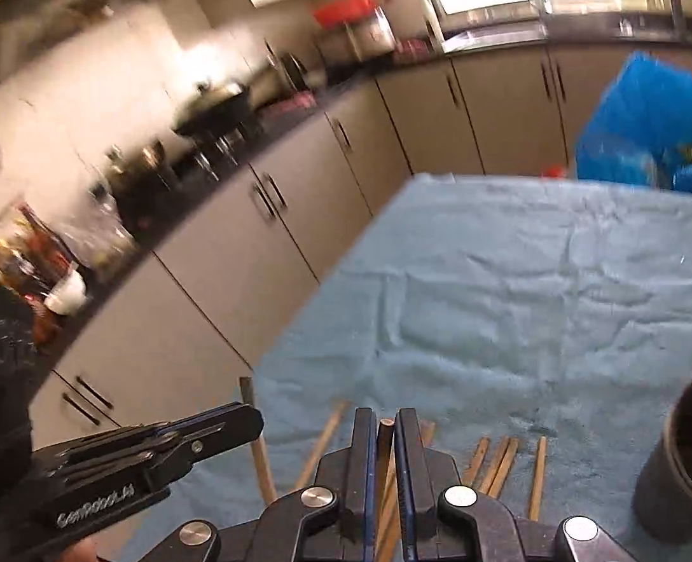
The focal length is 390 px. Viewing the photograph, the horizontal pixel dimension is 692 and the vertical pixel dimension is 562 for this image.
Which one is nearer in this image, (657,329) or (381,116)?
(657,329)

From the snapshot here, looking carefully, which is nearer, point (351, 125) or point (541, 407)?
point (541, 407)

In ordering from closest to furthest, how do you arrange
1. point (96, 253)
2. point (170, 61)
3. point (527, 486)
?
point (527, 486), point (96, 253), point (170, 61)

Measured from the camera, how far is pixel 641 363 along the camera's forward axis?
0.818 ft

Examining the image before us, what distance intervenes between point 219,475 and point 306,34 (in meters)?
2.179

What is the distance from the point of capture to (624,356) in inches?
10.36

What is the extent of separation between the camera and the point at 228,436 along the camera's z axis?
6.83 inches

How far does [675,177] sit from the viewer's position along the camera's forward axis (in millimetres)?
393

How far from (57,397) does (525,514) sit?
96.1cm

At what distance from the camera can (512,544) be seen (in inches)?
2.19

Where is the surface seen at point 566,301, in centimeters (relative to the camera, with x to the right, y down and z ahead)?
(21.0, 1.6, 33.2)

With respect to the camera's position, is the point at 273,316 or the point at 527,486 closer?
the point at 527,486

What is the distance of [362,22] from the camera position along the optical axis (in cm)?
133.9

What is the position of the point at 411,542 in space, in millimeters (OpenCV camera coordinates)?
(12, 53, 66)

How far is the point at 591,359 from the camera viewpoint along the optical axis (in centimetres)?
27.7

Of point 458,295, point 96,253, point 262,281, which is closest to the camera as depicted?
point 458,295

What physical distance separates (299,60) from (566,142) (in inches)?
51.08

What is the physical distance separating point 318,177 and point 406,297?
0.998 metres

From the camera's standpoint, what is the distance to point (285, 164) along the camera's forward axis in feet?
3.985

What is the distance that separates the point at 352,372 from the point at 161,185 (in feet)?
3.374

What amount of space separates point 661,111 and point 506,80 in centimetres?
83.2

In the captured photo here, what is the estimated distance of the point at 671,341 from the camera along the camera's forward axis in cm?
24.8

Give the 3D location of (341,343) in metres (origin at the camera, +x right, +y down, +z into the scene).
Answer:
(-0.005, 0.067, 0.415)
